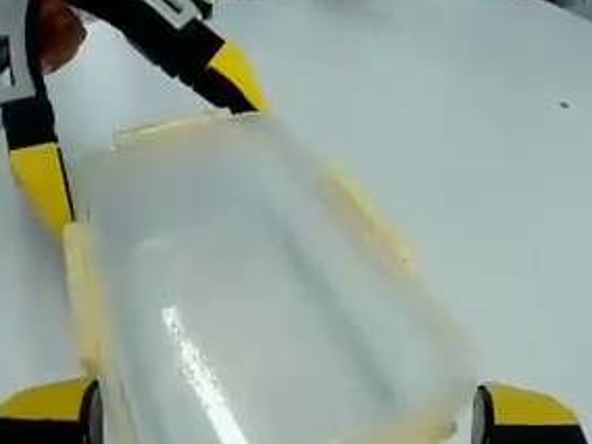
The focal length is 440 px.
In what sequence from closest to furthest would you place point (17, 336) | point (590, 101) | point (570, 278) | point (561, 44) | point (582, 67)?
1. point (17, 336)
2. point (570, 278)
3. point (590, 101)
4. point (582, 67)
5. point (561, 44)

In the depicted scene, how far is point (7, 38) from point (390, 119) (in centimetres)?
30.4

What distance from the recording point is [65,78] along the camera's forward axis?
413mm

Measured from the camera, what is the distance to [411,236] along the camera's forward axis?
265 millimetres

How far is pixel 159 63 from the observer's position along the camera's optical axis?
218mm

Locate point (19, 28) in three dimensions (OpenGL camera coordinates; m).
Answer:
(-0.125, 0.085, -0.155)

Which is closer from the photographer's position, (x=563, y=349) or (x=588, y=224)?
(x=563, y=349)

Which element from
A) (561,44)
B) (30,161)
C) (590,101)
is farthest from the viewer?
(561,44)

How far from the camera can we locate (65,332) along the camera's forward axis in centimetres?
19.9

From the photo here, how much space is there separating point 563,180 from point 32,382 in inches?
15.48

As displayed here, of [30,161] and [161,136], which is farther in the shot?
[161,136]

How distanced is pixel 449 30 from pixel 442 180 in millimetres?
394

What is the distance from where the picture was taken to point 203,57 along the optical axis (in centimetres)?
21.3

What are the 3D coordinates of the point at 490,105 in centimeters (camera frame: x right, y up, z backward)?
(20.0, 11.4, -40.4)

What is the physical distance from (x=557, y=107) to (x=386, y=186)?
0.279m

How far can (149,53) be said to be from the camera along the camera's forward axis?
0.215 m

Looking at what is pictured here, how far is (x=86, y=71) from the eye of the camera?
1.395 ft

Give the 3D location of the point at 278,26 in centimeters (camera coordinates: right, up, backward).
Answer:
(-2.2, 25.8, -53.9)

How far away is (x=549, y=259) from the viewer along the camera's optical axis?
25.2cm

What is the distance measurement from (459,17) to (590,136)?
0.365 m

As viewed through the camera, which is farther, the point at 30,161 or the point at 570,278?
the point at 570,278

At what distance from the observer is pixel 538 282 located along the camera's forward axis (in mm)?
238

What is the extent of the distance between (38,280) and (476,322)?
24.5cm
